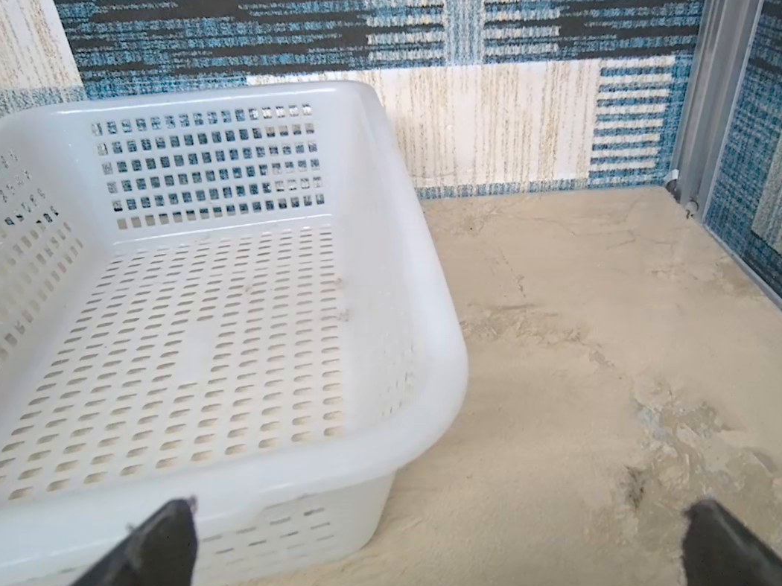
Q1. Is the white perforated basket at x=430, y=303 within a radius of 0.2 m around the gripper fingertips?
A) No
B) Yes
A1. B

